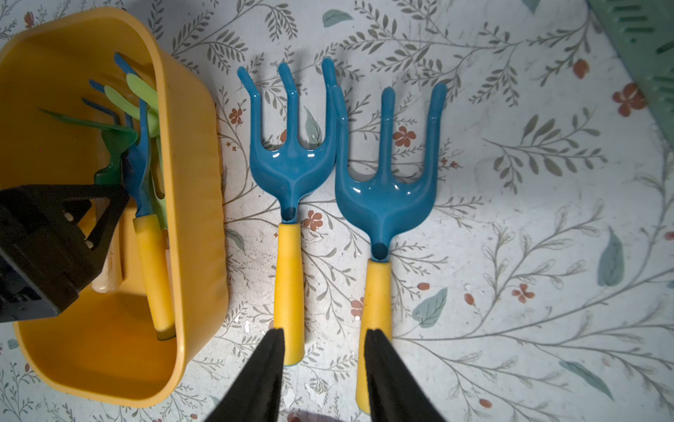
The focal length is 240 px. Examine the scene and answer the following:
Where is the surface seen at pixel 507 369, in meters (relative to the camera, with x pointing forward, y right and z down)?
(0.168, 0.128, 0.108)

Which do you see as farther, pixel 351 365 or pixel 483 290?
pixel 351 365

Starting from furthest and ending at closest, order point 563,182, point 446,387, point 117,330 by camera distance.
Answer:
point 117,330 > point 446,387 > point 563,182

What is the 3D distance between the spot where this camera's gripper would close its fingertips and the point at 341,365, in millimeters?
126

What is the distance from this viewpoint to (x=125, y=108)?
205 mm

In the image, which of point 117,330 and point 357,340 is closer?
point 357,340

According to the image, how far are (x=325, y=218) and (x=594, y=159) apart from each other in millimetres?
180

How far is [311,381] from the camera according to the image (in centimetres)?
20.6

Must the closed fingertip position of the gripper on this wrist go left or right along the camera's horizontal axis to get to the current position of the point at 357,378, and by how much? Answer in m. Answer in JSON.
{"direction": "right", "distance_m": 0.022}

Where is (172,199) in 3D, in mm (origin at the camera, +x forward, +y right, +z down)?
(146, -96, -5)

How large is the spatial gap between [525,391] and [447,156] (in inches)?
6.46

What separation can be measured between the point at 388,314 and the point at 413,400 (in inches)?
4.48

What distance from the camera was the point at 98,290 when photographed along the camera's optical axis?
227 mm

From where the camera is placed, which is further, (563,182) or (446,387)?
(446,387)

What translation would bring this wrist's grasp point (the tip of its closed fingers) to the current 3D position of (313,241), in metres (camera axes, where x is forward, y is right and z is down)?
(0.102, -0.013, -0.025)

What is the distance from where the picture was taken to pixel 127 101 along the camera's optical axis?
207 mm

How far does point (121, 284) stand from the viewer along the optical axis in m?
0.246

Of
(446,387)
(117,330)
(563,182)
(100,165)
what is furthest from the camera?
(100,165)

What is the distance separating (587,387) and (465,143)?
6.77 inches

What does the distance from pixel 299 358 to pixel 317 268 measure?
0.067 metres

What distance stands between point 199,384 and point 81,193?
0.193 meters

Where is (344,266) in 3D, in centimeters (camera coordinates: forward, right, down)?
(19.3, 1.3, 4.5)

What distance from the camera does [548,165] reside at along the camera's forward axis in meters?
0.155

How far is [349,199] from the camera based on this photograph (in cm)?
17.9

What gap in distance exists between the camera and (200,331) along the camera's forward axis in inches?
6.62

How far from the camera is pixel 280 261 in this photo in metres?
0.187

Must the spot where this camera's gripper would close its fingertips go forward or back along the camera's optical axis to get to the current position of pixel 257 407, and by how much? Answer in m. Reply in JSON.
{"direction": "back", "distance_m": 0.031}
